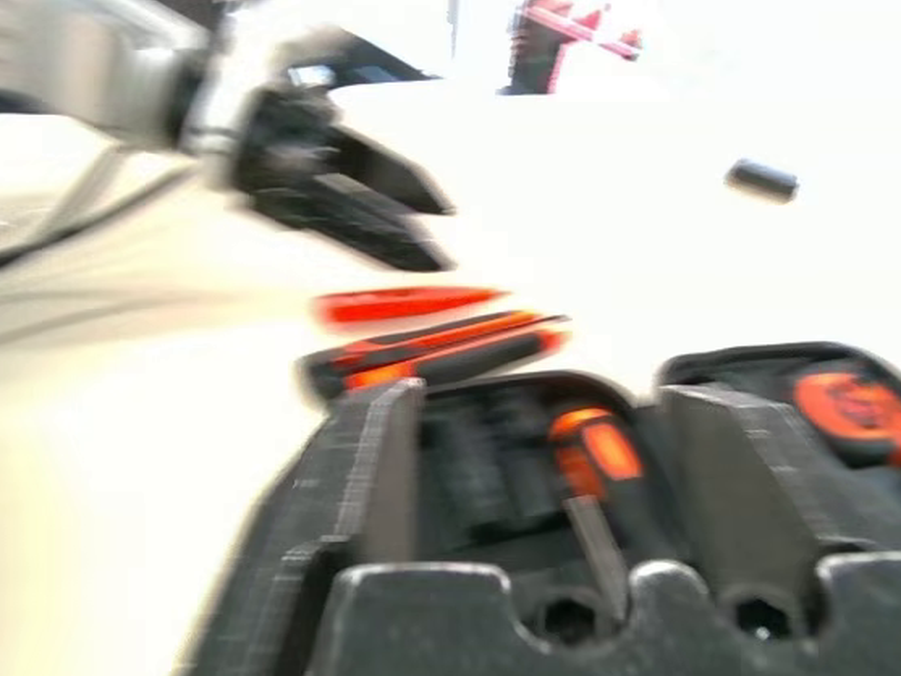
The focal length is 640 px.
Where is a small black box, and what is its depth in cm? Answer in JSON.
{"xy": [761, 178], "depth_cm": 50.7}
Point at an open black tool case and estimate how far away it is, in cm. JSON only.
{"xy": [476, 418], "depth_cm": 25.8}
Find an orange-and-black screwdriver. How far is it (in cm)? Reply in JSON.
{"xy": [599, 461], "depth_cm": 23.8}
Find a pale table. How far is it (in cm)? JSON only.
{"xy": [122, 468], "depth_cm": 24.7}
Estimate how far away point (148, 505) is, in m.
0.23
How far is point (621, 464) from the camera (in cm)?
23.7
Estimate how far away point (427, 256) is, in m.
0.32
